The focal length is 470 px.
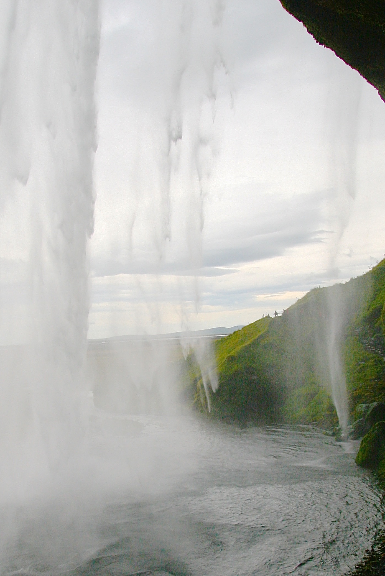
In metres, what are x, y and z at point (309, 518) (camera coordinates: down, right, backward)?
(11.30, 5.73, -21.97)

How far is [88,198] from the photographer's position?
33.5m

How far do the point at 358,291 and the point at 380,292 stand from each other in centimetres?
332

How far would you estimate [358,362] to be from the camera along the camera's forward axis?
4691cm

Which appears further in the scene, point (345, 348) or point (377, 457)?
point (345, 348)

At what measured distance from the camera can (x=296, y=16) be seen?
82.3 ft

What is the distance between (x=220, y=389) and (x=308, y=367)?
9643 millimetres

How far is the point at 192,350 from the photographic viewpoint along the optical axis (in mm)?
69740

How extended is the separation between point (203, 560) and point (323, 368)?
113 ft

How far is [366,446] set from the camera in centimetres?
2951

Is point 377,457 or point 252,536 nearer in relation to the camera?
point 252,536

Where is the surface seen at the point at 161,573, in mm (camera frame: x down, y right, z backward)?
(11326, -1168, -17029)

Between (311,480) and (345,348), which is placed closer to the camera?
(311,480)

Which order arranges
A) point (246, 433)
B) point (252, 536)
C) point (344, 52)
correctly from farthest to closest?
point (246, 433), point (344, 52), point (252, 536)

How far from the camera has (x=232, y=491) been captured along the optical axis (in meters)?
27.0

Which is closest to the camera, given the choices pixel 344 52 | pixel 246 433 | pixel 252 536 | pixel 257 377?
pixel 252 536

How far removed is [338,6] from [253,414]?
37027 mm

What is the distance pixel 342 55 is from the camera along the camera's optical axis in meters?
27.2

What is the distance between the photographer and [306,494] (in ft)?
83.1

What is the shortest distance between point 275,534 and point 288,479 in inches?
324

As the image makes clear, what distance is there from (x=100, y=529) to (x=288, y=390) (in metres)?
31.7

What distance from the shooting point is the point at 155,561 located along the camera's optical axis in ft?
59.3

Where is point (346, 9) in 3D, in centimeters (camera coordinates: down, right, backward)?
(-1017, 567, -2069)
